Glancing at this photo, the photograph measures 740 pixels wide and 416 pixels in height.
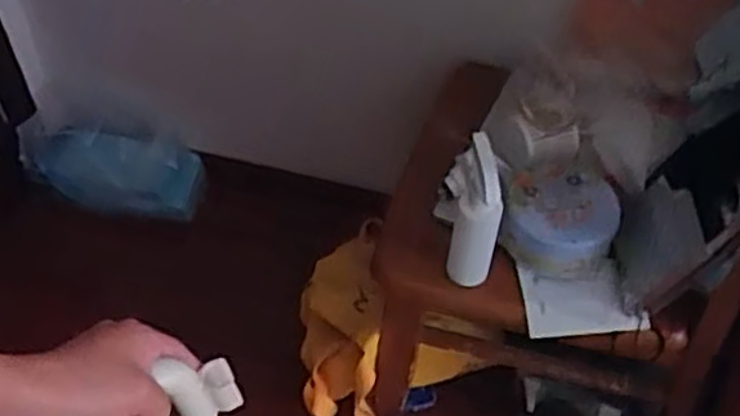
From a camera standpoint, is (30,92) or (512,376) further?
(30,92)

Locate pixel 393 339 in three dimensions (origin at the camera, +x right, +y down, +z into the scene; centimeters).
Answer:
(3.5, 19.2, 123.9)

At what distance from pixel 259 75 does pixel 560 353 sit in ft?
2.142

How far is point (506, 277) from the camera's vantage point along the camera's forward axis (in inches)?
41.71

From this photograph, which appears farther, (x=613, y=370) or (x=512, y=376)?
(x=512, y=376)

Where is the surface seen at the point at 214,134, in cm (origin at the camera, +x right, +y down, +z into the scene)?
(-29.6, -14.0, 160.2)

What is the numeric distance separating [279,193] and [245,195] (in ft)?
0.227

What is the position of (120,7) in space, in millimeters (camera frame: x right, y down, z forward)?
(-392, -316, 1316)

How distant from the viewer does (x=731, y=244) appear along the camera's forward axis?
90.5 centimetres

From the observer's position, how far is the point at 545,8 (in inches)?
51.09

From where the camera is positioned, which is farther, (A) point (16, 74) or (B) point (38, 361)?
(A) point (16, 74)

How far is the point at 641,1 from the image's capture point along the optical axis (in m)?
1.176

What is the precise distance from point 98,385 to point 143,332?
1.95 inches

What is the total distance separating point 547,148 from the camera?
1087 mm

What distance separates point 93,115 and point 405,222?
30.96 inches

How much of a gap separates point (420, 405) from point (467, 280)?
45.4cm

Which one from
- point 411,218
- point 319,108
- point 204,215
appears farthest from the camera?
point 204,215

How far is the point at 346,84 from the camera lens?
4.545 feet

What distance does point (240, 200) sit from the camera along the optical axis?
1.714 m

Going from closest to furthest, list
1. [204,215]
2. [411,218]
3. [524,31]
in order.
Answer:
1. [411,218]
2. [524,31]
3. [204,215]

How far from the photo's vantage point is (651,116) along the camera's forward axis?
1.112 m

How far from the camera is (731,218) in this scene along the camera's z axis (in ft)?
2.995

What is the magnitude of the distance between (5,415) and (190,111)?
3.722ft
